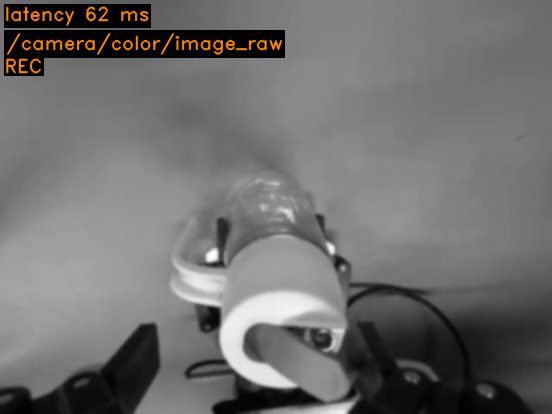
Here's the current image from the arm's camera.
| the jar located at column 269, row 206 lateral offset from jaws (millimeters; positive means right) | 3 |
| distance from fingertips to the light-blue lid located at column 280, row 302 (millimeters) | 31 |
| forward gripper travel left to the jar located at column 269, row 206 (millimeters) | 78 |
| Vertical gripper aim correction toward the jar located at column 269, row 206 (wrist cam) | up |
